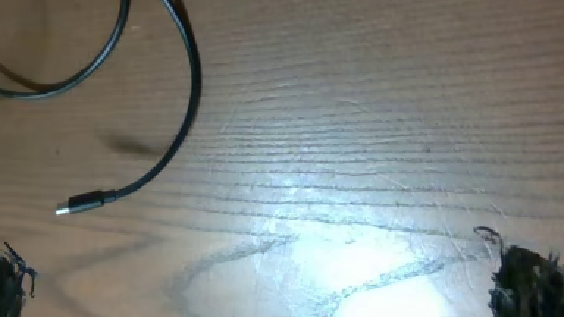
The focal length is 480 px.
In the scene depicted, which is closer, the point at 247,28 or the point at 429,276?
the point at 247,28

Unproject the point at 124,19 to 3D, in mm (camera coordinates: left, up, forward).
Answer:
(88, 77, 254)

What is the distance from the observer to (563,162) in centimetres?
23.1

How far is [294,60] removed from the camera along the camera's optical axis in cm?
24.3

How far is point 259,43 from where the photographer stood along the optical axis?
0.800 feet

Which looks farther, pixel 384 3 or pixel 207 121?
pixel 207 121

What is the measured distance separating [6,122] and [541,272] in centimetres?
30.8

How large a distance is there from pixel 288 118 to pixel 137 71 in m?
0.091

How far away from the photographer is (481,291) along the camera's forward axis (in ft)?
0.851

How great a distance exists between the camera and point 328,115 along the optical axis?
248 millimetres

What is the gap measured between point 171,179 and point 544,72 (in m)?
0.200

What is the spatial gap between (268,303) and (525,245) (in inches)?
5.60

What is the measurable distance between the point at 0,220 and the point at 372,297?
251 mm

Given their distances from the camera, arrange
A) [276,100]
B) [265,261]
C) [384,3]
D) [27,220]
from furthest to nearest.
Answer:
1. [27,220]
2. [265,261]
3. [276,100]
4. [384,3]

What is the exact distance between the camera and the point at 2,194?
313mm

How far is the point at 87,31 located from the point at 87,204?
0.099 m

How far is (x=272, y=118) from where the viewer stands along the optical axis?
10.03 inches

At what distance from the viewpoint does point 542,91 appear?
22.3 cm

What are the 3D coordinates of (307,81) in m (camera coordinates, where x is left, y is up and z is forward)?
(-0.013, 0.040, 0.245)

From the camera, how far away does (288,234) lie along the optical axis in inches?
10.78

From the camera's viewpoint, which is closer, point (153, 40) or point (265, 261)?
point (153, 40)

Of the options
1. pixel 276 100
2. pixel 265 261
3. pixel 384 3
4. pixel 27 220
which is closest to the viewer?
pixel 384 3

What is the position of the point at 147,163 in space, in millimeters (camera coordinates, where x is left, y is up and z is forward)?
(80, -3, 280)
